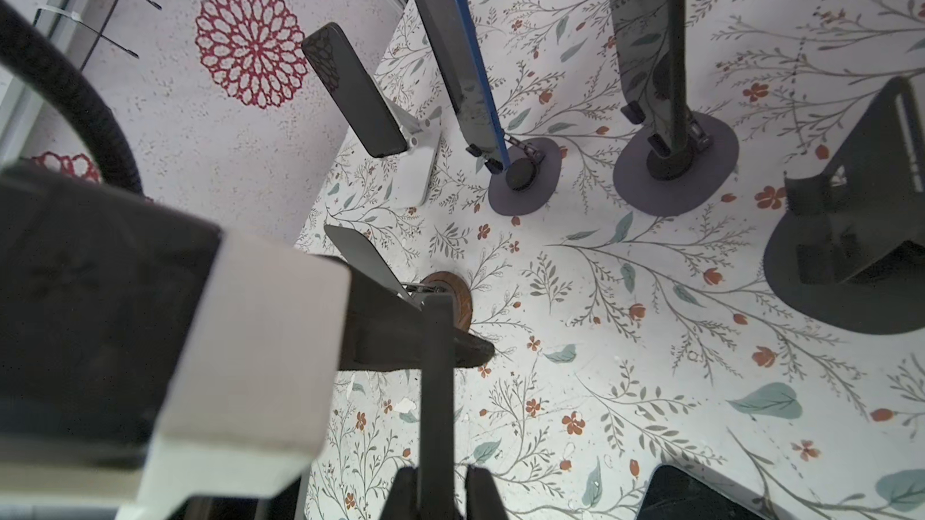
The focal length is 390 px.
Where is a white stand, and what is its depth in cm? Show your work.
Pixel: (423, 132)
Edge pixels: (411, 115), (414, 206)
Apparent span = sqrt((414 - 411)^2 + (206 - 115)^2) = 91 px
Real span ≈ 11.4 cm
Depth = focal length * real span / apparent span = 390 * 11.4 / 91 = 48.9 cm
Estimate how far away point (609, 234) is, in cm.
32.7
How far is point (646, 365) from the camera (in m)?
0.280
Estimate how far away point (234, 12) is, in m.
0.601
